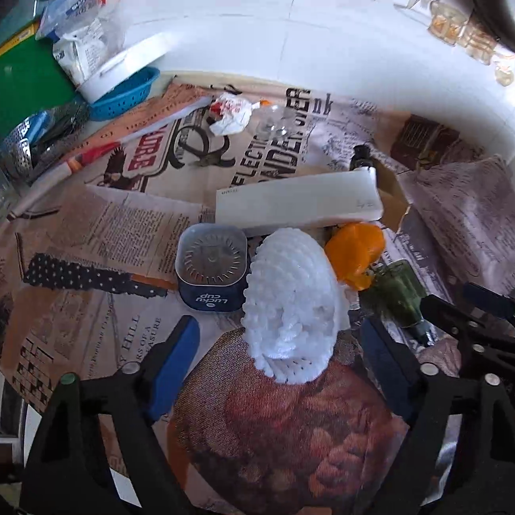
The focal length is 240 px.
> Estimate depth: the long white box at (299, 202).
8.3 in
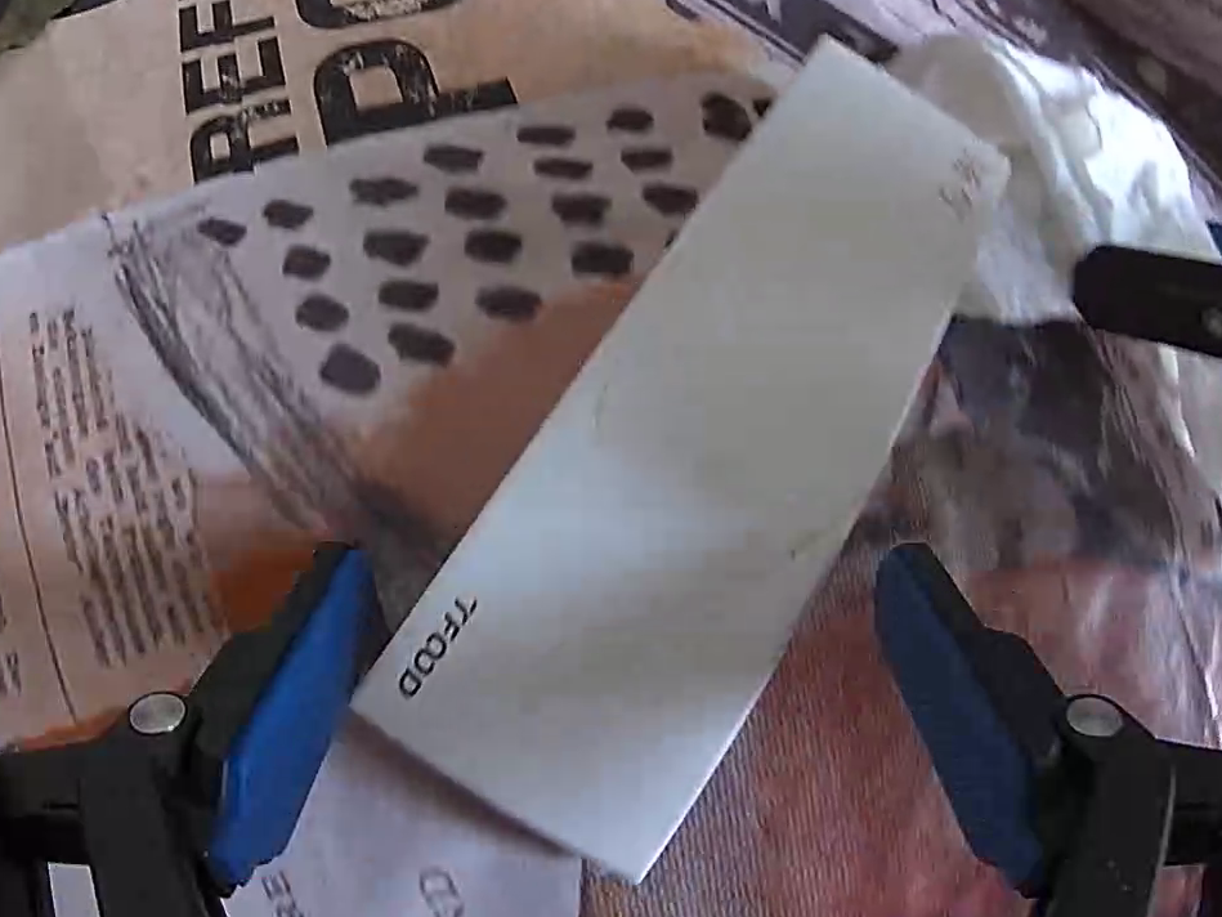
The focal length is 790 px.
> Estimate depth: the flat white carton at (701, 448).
4.4 in
